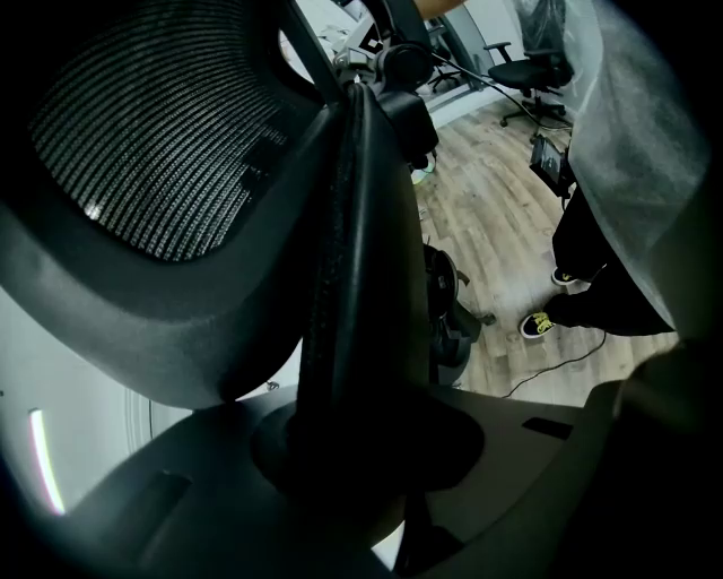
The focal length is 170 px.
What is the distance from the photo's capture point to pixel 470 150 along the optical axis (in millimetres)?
1057

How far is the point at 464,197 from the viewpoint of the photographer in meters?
1.028

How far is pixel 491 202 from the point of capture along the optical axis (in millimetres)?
888

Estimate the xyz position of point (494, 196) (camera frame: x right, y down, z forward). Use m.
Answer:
(0.894, -0.636, 0.882)

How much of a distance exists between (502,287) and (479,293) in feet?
0.420

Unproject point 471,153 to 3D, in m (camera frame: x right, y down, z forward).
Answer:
(0.929, -1.154, 1.044)

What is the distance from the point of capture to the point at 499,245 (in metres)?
0.819

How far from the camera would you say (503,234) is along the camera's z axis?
0.815m

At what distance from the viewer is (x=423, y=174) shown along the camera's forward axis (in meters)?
1.313

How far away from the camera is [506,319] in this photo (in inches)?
28.34

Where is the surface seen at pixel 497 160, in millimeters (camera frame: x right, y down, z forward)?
(1037, -993, 890)

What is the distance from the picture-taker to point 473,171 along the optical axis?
101.1 cm

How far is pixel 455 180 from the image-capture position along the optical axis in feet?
3.617

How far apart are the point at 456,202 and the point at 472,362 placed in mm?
1064
